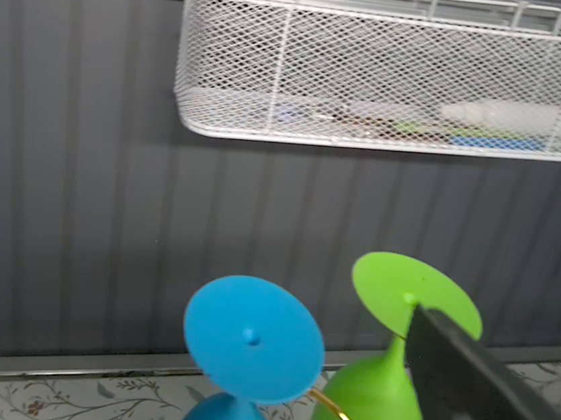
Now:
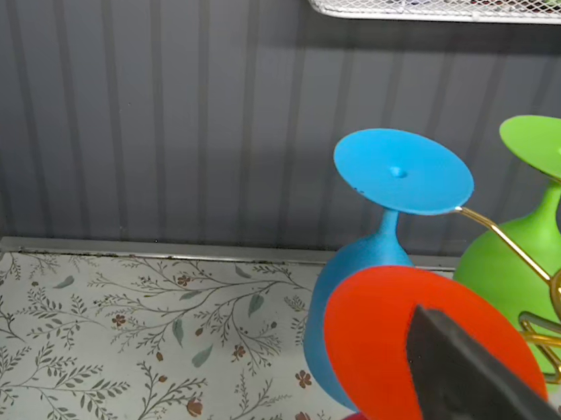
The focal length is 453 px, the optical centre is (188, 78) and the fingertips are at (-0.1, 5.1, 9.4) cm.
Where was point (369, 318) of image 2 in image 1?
out of view
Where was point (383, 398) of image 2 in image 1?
out of view
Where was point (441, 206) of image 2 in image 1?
[290, 393]
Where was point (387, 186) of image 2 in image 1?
[236, 363]
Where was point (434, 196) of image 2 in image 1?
[283, 375]
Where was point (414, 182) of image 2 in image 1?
[265, 353]
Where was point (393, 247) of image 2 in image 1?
out of view
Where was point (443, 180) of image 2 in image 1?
[294, 349]
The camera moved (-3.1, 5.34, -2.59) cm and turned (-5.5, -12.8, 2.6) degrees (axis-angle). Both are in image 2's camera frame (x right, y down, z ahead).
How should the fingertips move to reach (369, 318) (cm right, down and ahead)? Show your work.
Match in image 1: out of view, so can't triangulate
Depth ~ 18.5 cm
Right of the camera ~ 7.4 cm
Down from the camera ~ 9.2 cm
From the fingertips = (right, down, depth) - fingertips = (7.4, 9.2, 18.5) - (-0.1, 5.1, 9.4) = (7.5, 4.1, 9.1) cm
Would closing now pinch that exact spot? no
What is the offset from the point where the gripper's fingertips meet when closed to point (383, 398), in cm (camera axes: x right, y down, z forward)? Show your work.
Match in image 1: out of view, so can't triangulate
Depth ~ 15.9 cm
Right of the camera ~ 6.9 cm
Down from the camera ~ 10.5 cm
From the fingertips = (right, down, depth) - fingertips = (6.9, 10.5, 15.9) - (-0.1, 5.1, 9.4) = (7.0, 5.4, 6.5) cm
Would closing now pinch that exact spot? no
